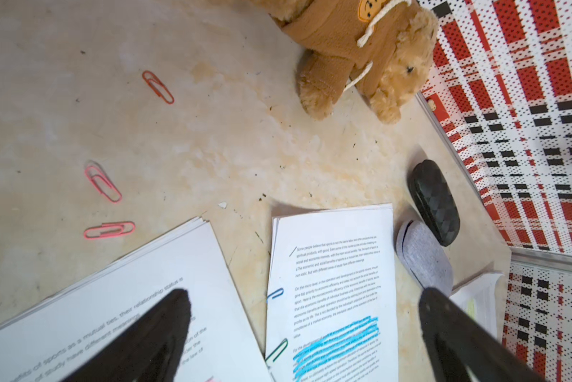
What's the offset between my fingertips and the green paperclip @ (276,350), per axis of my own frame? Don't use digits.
left three centimetres / down seventeen centimetres / forward seven centimetres

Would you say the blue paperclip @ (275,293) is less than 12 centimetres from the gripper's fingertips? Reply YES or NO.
NO

